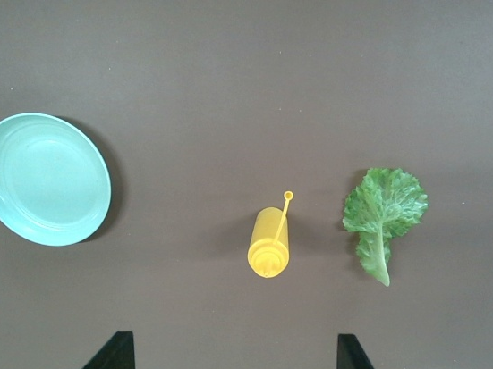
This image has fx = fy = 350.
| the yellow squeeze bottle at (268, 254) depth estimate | 15.2 inches |
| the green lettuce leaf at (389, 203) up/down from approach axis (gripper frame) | Up by 1.5 inches |
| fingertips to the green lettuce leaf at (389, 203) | 15.6 inches |
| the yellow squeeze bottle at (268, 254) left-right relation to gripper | Right |
